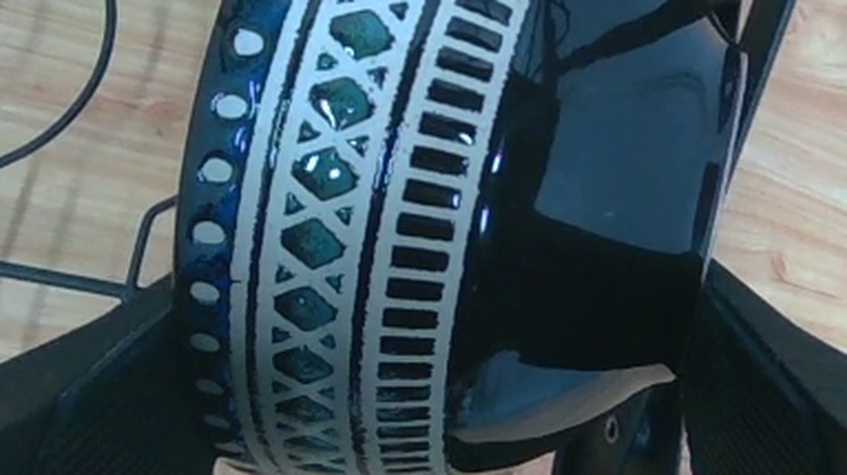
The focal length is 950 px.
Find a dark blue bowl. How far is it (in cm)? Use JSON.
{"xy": [454, 177], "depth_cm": 10.5}
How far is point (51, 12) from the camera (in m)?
0.22
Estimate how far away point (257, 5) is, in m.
0.11
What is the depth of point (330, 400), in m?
0.11
